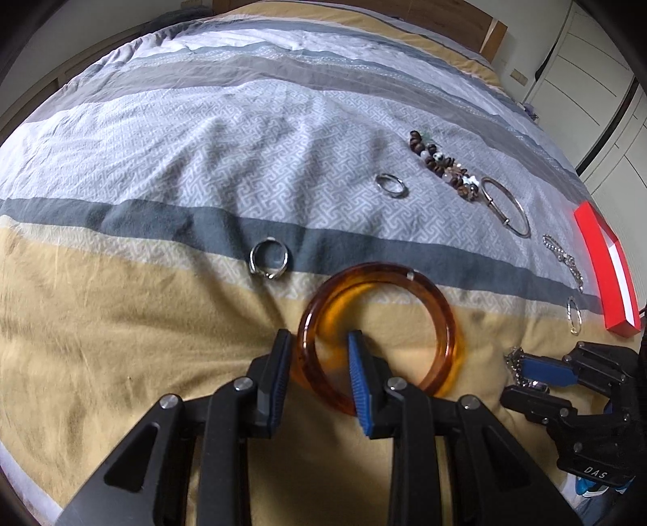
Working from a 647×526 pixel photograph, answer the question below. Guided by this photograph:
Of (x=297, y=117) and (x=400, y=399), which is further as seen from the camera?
(x=297, y=117)

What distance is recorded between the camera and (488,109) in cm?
38.0

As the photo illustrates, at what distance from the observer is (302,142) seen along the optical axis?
0.151m

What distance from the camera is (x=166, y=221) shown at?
0.109m

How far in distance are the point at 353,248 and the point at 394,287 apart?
2.8 cm

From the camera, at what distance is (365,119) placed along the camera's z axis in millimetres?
182

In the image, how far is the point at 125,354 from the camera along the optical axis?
75 mm

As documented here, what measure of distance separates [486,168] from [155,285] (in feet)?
0.954

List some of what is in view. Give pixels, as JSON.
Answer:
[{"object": "bead bracelet", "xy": [445, 166]}, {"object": "amber bangle", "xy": [380, 332]}, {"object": "red box", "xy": [607, 267]}]

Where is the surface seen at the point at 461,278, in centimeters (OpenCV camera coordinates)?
(8.0, 0.4, 12.5)

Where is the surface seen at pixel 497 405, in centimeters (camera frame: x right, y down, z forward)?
(9.6, 7.2, 9.4)

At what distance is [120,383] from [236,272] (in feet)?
0.243

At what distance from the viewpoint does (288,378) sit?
0.288 ft

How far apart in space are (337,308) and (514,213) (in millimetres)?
203

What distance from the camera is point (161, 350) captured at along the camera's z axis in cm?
7.9

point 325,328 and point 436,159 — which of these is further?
point 436,159

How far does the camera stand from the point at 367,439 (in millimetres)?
84

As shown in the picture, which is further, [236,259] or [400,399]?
[236,259]
